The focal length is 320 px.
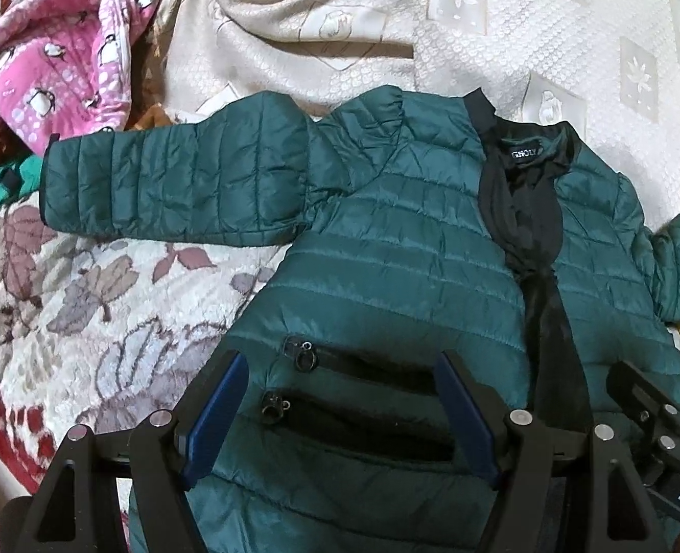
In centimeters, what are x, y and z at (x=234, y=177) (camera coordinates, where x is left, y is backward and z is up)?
(10.5, -28.8, 9.8)

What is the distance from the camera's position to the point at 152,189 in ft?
1.055

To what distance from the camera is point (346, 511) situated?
0.122m

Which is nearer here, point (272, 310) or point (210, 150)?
point (272, 310)

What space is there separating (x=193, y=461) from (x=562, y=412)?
21.3 centimetres

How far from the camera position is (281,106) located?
0.290 metres

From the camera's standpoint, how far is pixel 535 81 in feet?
0.967

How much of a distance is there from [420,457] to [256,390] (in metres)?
0.100

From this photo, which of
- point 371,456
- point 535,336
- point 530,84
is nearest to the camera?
point 371,456

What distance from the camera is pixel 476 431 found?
2.75 inches

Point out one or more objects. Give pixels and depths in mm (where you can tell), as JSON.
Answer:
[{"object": "floral blanket", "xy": [60, 313]}, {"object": "dark green quilted jacket", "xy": [392, 247], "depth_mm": 274}, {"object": "cream bedspread", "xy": [495, 6]}, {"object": "pink penguin-print garment", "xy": [50, 82]}]

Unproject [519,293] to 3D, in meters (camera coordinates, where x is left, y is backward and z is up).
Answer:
(-0.159, -0.247, -0.015)

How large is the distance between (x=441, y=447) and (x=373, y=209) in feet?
0.741

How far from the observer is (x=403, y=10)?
1.006 ft

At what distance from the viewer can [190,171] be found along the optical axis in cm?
31.4

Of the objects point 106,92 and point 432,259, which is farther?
point 106,92

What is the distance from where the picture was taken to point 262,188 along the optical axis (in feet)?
0.941

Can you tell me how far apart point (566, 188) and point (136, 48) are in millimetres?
716
